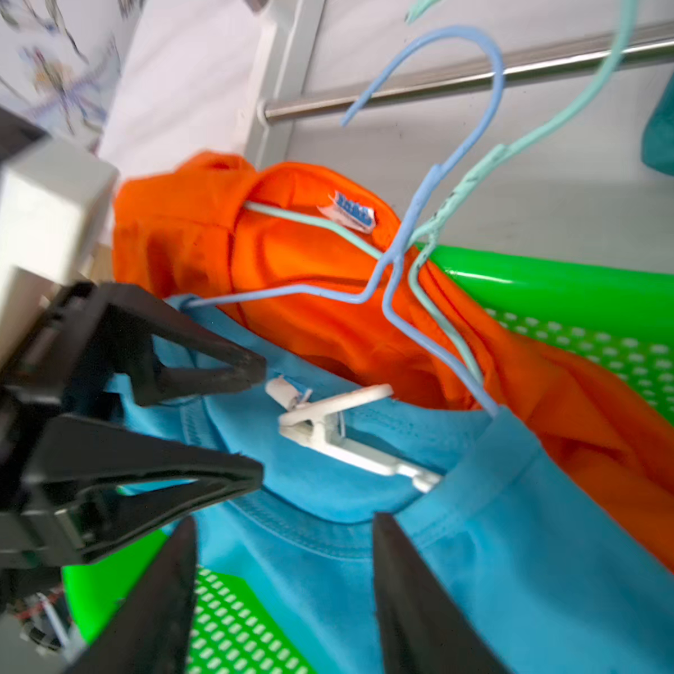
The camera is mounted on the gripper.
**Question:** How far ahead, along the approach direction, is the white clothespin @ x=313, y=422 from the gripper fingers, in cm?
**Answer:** About 7.0 cm.

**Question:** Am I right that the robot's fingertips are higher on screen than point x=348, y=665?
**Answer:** Yep.

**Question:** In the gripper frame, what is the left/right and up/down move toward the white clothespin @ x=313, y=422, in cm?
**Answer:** Right by 1.2 cm, then down by 2.4 cm.

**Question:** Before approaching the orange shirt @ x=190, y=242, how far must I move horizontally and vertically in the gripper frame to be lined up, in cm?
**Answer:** Left by 5.4 cm, then up by 3.2 cm.

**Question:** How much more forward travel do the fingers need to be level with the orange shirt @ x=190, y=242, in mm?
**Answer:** About 144 mm.

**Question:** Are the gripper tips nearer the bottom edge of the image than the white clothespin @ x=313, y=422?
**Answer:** Yep.

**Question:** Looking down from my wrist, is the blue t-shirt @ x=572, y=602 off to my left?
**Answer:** Nope.

